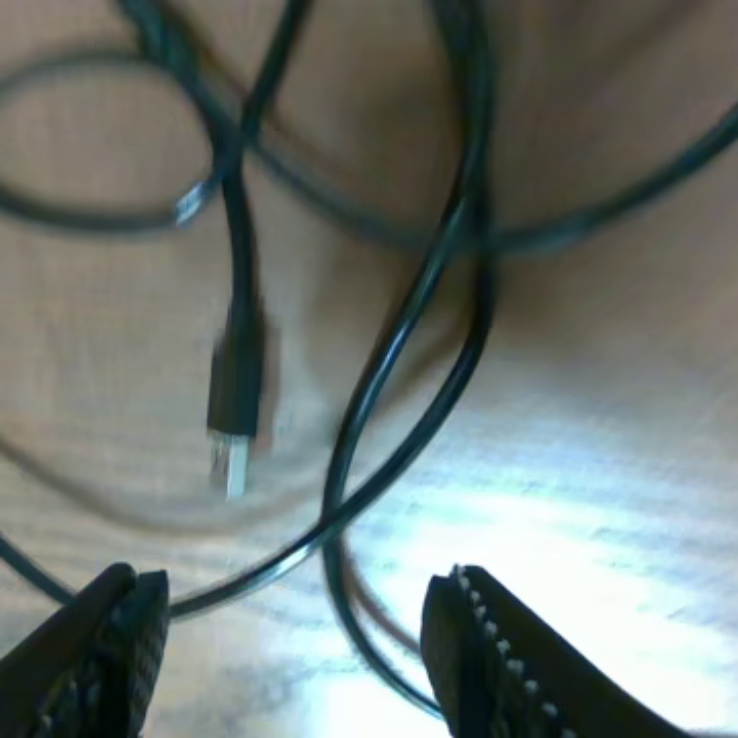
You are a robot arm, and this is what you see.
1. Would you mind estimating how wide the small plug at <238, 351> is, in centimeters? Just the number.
1.2
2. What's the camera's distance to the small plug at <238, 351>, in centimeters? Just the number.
15.7
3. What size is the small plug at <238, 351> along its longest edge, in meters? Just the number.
0.046
